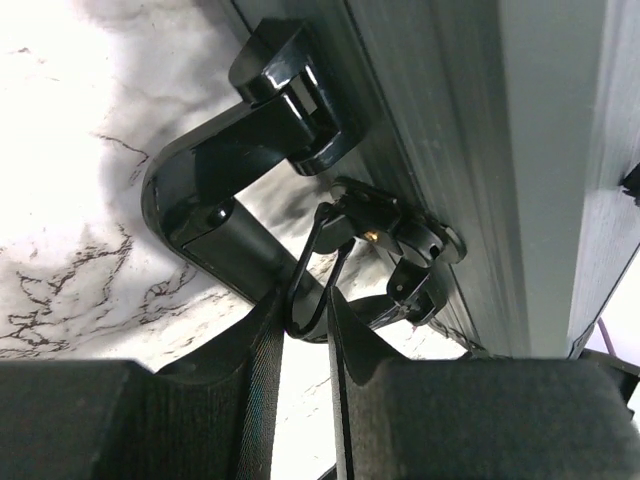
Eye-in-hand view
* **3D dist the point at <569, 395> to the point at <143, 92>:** 120 mm
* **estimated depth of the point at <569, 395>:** 32 mm
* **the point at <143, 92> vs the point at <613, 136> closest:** The point at <613, 136>
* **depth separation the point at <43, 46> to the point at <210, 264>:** 37 mm
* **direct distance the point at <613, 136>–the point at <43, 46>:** 135 mm
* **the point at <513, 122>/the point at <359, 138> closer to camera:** The point at <513, 122>
